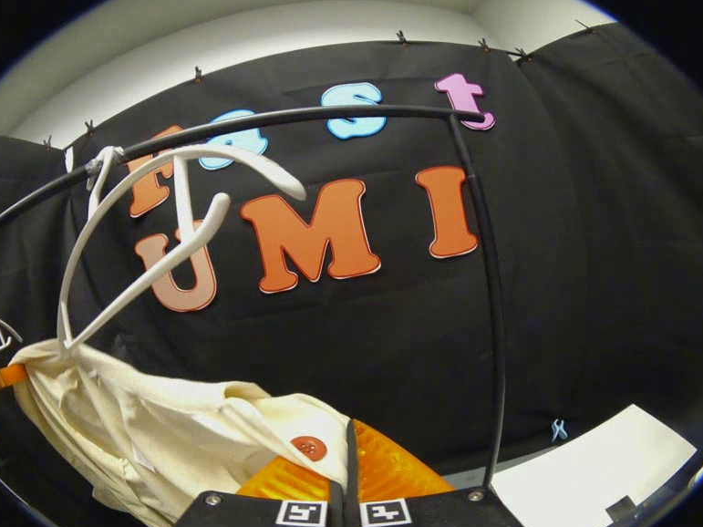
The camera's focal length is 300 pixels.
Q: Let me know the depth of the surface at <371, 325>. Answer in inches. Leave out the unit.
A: 33.1
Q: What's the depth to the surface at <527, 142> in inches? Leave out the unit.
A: 33.2
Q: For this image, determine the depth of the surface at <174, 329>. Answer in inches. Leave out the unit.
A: 32.5
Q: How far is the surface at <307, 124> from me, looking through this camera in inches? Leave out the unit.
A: 33.1
